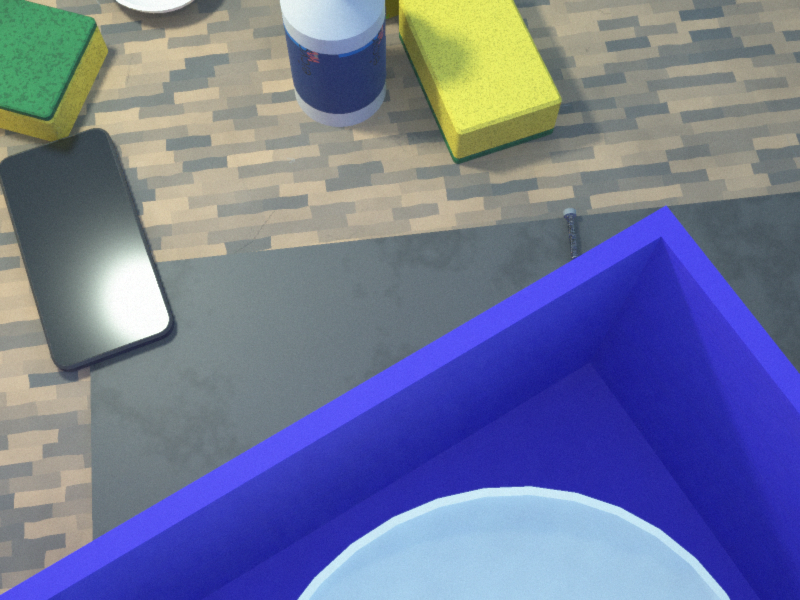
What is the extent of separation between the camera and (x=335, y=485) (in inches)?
18.89

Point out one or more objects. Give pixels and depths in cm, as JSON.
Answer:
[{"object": "bolt", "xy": [571, 230], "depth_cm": 60.8}, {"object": "sponge", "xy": [478, 74], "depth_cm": 61.2}]

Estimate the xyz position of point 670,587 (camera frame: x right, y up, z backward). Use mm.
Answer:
(105, -111, -399)

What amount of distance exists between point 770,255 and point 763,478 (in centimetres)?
19.4

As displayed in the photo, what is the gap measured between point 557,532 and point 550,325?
91 millimetres

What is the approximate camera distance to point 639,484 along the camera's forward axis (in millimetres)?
555

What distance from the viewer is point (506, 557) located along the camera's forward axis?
0.420 meters

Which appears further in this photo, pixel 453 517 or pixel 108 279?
pixel 108 279

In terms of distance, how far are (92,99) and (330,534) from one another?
313mm

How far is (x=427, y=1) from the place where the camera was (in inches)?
24.83

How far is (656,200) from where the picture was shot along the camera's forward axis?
624mm

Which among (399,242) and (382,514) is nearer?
(382,514)

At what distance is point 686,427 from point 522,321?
138 millimetres

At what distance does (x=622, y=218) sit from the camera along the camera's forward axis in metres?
0.617

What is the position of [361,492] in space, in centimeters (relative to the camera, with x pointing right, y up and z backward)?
(-2.0, -9.9, -52.9)

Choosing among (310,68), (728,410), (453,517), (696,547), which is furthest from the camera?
(310,68)

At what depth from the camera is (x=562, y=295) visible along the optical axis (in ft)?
1.366

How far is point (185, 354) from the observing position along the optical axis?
584 millimetres
